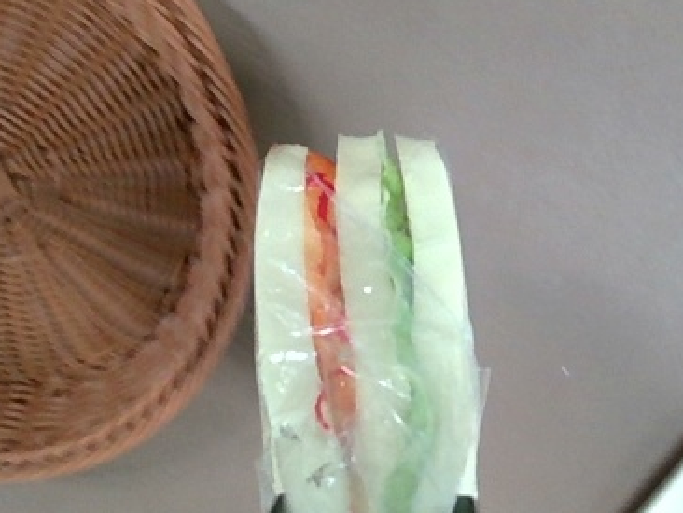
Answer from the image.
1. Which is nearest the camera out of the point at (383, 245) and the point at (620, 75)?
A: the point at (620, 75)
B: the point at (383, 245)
B
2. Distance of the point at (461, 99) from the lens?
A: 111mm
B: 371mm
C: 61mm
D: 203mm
B
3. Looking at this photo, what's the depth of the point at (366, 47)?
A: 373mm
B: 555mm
A
